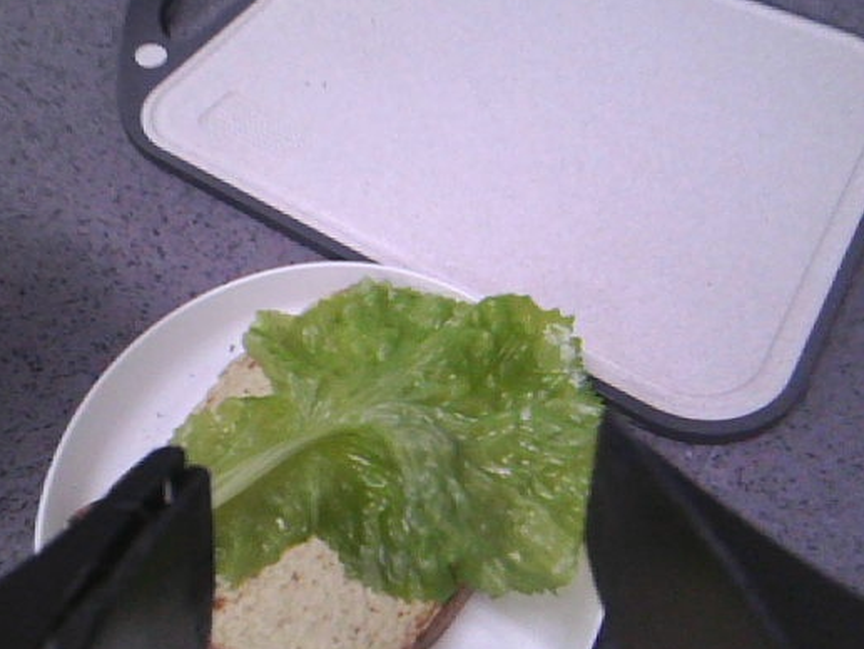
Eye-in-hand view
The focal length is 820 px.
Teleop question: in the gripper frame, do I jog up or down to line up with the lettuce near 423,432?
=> Down.
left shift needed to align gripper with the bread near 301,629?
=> Yes.
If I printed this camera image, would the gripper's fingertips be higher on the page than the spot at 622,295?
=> No.
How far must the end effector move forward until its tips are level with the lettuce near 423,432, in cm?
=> 12.0cm.
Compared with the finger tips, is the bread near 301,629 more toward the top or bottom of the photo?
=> Bottom.
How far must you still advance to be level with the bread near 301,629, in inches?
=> 3.6in.
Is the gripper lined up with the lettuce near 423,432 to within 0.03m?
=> No.
